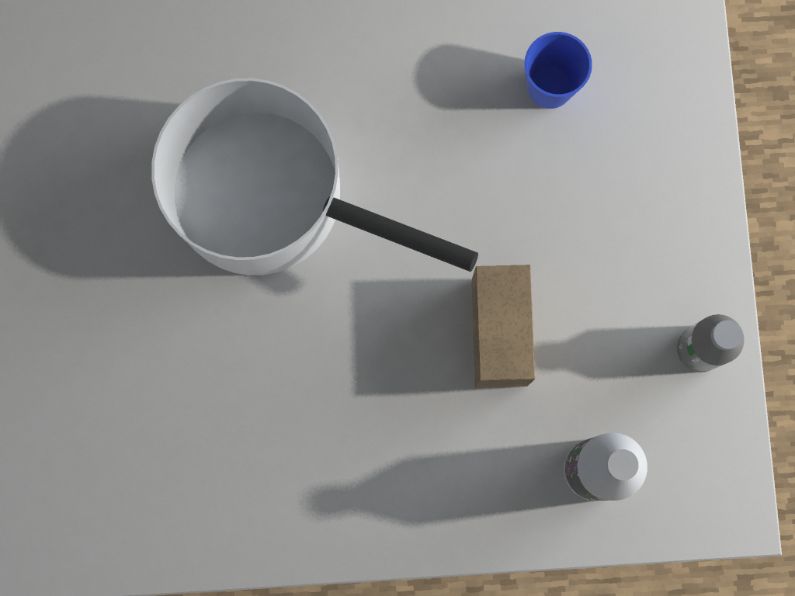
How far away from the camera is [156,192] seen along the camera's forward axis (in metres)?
1.442

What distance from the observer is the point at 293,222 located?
1.550 m

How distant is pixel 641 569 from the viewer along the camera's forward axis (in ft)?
7.617

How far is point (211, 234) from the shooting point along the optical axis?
60.94 inches

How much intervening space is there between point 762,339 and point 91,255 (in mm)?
1301

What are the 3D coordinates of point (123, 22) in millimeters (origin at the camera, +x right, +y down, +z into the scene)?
(-323, -324, 1590)

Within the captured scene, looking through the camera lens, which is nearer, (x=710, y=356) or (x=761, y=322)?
(x=710, y=356)

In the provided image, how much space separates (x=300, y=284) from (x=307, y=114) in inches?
7.62

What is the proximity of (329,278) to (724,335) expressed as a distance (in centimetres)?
44.5

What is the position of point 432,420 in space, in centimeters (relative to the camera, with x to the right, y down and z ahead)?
(3.9, 13.7, 151.9)

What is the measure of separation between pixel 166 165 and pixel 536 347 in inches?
18.17

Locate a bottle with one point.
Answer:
[710, 343]

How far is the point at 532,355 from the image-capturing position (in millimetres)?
1438

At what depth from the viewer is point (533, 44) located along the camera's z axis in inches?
58.99

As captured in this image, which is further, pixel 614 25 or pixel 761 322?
pixel 761 322

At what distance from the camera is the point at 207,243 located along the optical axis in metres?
1.546

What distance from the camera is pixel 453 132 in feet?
5.148

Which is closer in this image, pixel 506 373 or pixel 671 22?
pixel 506 373
